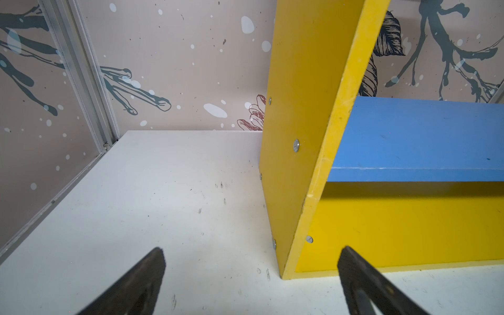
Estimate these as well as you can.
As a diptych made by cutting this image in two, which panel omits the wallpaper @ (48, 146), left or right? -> Right
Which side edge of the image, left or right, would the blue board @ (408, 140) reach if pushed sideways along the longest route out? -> Left
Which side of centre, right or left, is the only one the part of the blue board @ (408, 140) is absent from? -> Left
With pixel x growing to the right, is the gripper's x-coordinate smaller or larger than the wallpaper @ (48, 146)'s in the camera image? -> Larger
